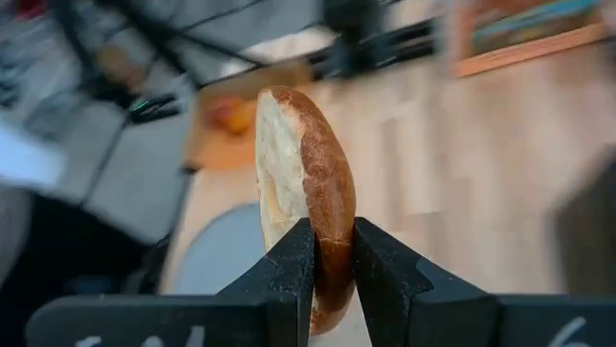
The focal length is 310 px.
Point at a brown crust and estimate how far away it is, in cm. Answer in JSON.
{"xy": [328, 179], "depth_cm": 9.8}
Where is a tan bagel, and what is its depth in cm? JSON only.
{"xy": [304, 178], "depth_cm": 10.0}
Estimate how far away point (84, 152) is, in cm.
254.2
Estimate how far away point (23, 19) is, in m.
3.556
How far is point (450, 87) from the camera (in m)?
0.521
